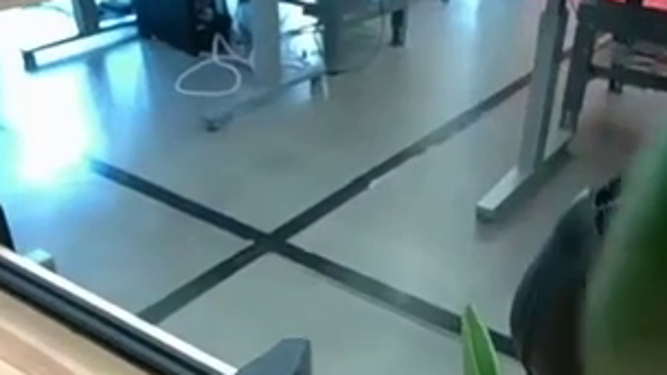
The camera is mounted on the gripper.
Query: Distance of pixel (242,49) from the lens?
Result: 3.52 m
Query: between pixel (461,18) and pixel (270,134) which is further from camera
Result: pixel (461,18)
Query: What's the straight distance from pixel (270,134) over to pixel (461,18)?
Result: 1.77 m
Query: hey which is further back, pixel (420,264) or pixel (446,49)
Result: pixel (446,49)
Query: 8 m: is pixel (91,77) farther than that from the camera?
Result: no
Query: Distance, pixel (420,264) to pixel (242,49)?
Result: 1.80 m
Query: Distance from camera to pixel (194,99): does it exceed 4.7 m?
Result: no
